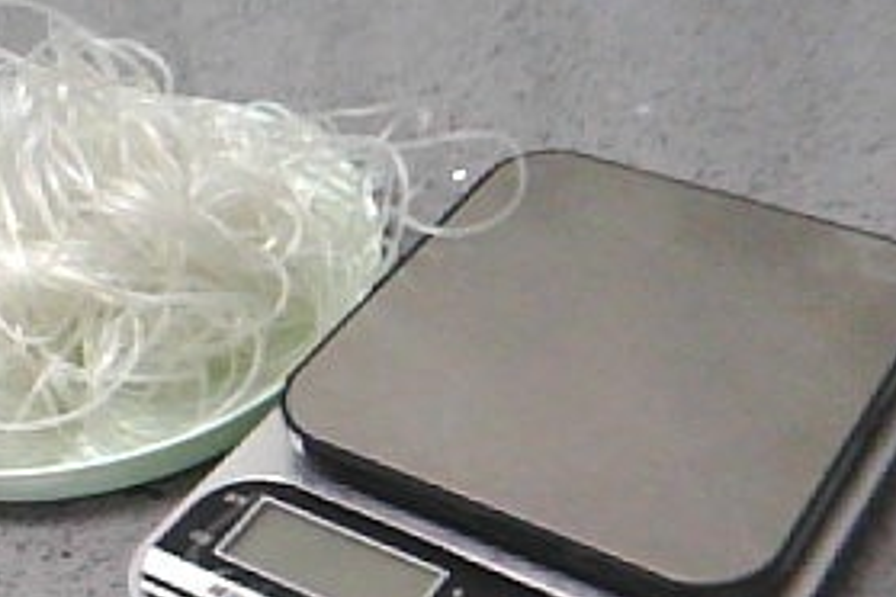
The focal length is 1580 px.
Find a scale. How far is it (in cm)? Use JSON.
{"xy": [541, 511], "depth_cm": 36.7}
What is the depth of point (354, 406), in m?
0.398
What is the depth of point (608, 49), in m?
0.592
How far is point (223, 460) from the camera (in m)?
0.406
